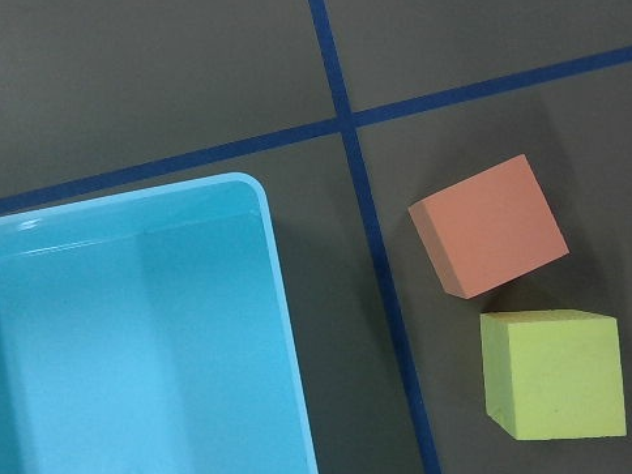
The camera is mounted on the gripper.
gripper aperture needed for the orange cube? about 2.9 inches
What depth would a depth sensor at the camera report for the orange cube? about 13.3 inches
